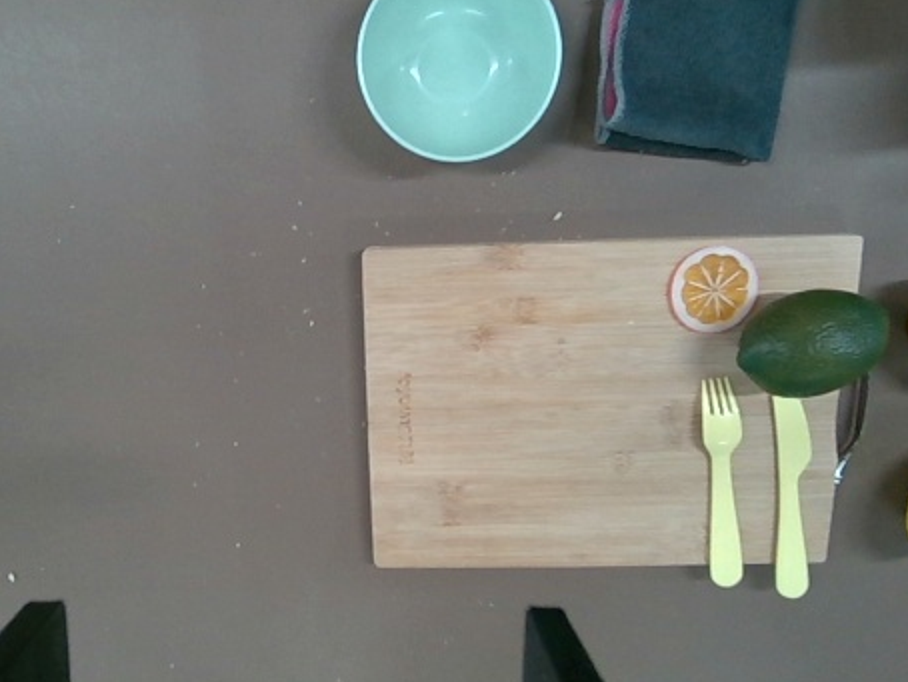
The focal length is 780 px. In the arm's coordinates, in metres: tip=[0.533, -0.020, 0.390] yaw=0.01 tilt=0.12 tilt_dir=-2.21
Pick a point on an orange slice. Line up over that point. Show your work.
Orange slice: pixel (717, 279)
Spot straight below the gripper: (374, 313)
Gap right in the picture ≈ 0.226 m
Gap up in the picture ≈ 0.025 m
Picture right, in the arm's axes = (cos(yaw), sin(yaw)) = (cos(0.01), sin(0.01)) = (1.000, 0.010)
Picture up, in the arm's axes = (-sin(yaw), cos(yaw)) = (-0.010, 1.000)
Move = gap right · picture right + gap up · picture up = 0.226 · (1.000, 0.010) + 0.025 · (-0.010, 1.000) = (0.226, 0.027) m
New position = tip + move = (0.533, -0.020) + (0.226, 0.027) = (0.759, 0.007) m
Distance to move = √(0.226² + 0.027²) = 0.228 m
Lined up before the move (within 0.02 m)? 0.228 ≥ 0.02, so no
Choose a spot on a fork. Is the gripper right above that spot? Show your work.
Fork: pixel (721, 419)
Spot straight below the gripper: (374, 313)
Gap right in the picture ≈ 0.236 m
Gap up in the picture ≈ -0.069 m
Picture right, in the arm's axes = (cos(yaw), sin(yaw)) = (cos(0.01), sin(0.01)) = (1.000, 0.010)
Picture up, in the arm's axes = (-sin(yaw), cos(yaw)) = (-0.010, 1.000)
Move = gap right · picture right + gap up · picture up = 0.236 · (1.000, 0.010) + (-0.069) · (-0.010, 1.000) = (0.237, -0.067) m
New position = tip + move = (0.533, -0.020) + (0.237, -0.067) = (0.770, -0.087) m
Distance to move = √(0.237² + (-0.067)²) = 0.246 m
Lined up (within 0.02 m)? 0.246 ≥ 0.02, so no
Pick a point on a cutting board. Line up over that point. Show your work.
Cutting board: pixel (535, 371)
Spot straight below the gripper: (374, 313)
Gap right in the picture ≈ 0.112 m
Gap up in the picture ≈ -0.040 m
Picture right, in the arm's axes = (cos(yaw), sin(yaw)) = (cos(0.01), sin(0.01)) = (1.000, 0.010)
Picture up, in the arm's axes = (-sin(yaw), cos(yaw)) = (-0.010, 1.000)
Move = gap right · picture right + gap up · picture up = 0.112 · (1.000, 0.010) + (-0.040) · (-0.010, 1.000) = (0.112, -0.039) m
New position = tip + move = (0.533, -0.020) + (0.112, -0.039) = (0.645, -0.059) m
Distance to move = √(0.112² + (-0.039)²) = 0.119 m
Lined up before the move (within 0.02 m)? 0.119 ≥ 0.02, so no
